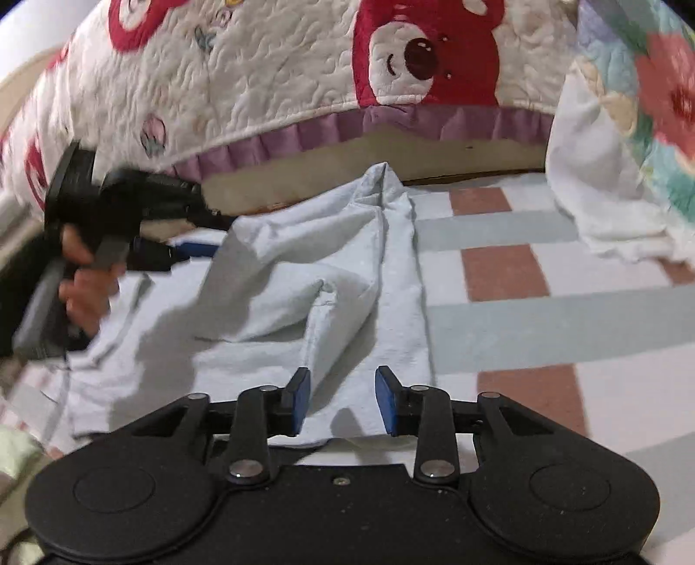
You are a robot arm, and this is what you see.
- What's the depth of the point at (207, 41) in this frame in mm?
= 311
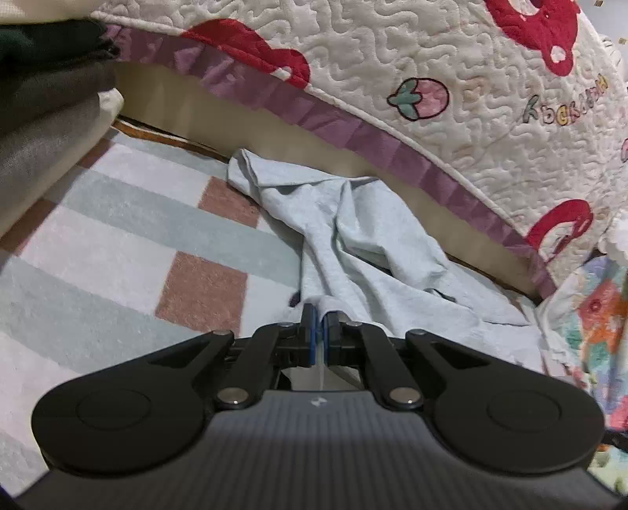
- What's the depth of the point at (536, 359) in this frame in mm?
= 387
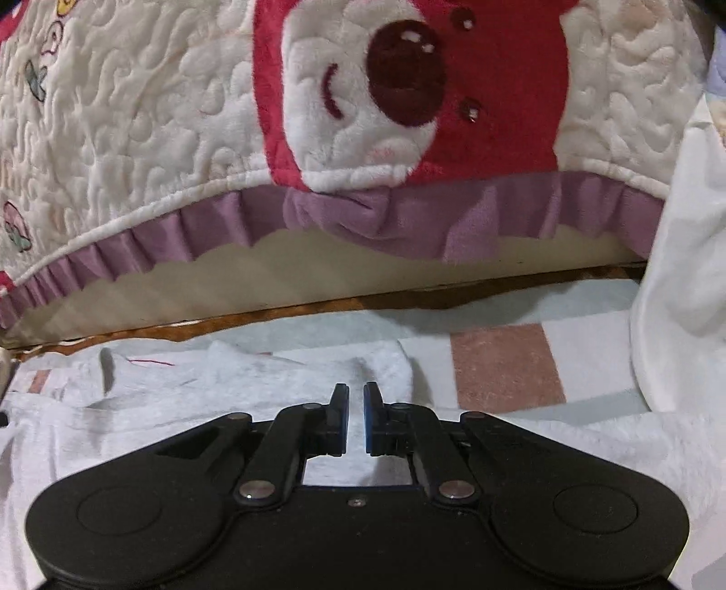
- What's the depth of the point at (152, 223) in this frame in mm?
= 223
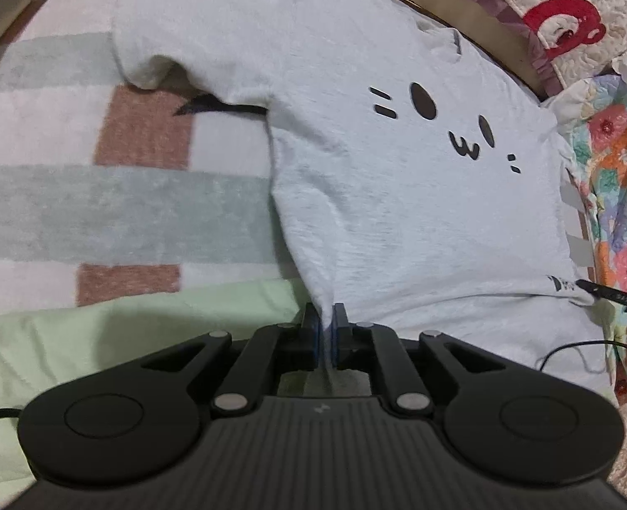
- What's the depth of the point at (210, 196) in this frame in mm?
= 185
